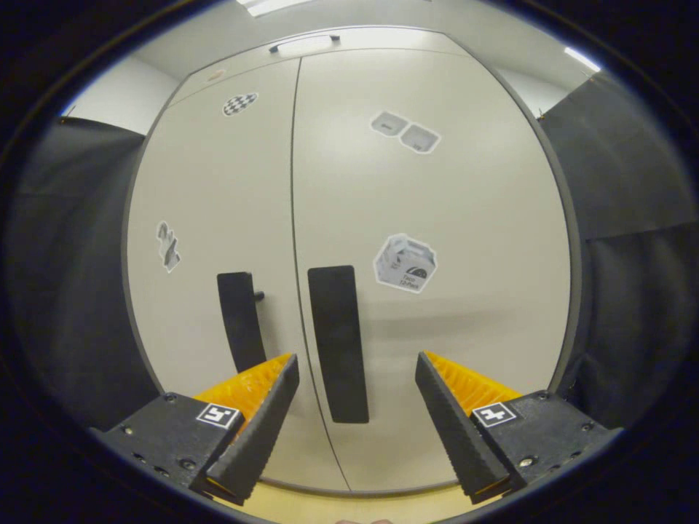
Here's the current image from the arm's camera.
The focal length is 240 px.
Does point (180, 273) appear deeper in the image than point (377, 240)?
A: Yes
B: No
A: Yes
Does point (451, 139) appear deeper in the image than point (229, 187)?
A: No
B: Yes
A: No
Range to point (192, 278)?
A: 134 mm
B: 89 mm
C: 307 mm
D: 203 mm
D: 203 mm
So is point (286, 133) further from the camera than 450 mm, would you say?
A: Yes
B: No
B: No
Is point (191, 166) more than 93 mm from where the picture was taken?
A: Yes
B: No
A: Yes
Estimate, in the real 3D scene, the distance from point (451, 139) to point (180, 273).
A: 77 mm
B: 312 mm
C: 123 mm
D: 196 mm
B: 312 mm
